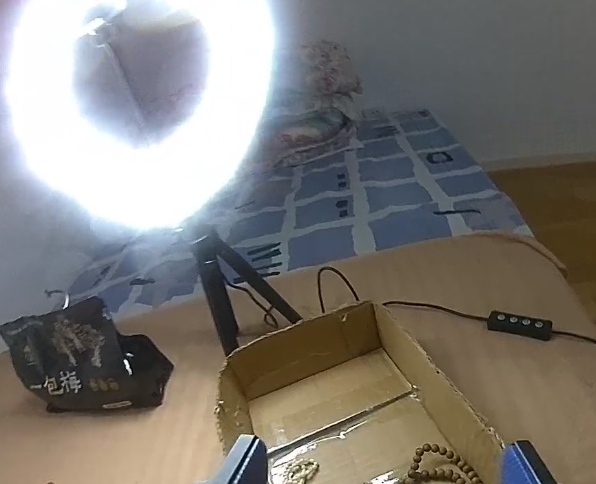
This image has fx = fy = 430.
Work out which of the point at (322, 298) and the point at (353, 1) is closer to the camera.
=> The point at (322, 298) is nearer the lens.
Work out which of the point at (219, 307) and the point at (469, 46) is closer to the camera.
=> The point at (219, 307) is nearer the lens.
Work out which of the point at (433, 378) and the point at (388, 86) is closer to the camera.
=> The point at (433, 378) is nearer the lens.
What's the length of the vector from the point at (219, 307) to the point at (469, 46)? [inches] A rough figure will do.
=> The distance is about 57 in.
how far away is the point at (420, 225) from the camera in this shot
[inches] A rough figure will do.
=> It's 26 in away.
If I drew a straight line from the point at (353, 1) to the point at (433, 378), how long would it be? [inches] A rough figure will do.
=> Around 57 in, point to point.
